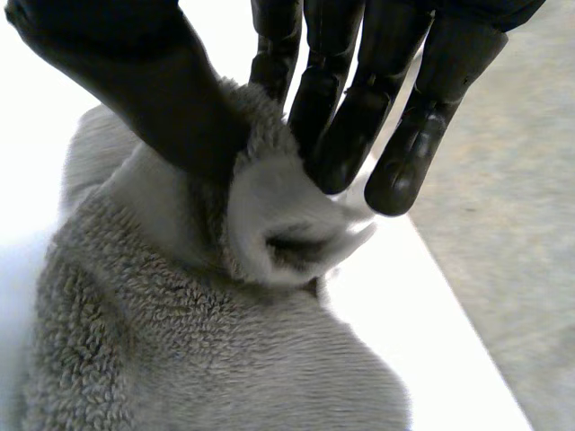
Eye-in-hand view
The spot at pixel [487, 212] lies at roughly 593 mm from the camera.
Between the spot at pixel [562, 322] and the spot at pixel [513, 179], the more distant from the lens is the spot at pixel [513, 179].
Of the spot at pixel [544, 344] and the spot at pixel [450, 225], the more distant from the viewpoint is the spot at pixel [450, 225].
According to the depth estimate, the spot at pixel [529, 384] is 494 mm from the camera.
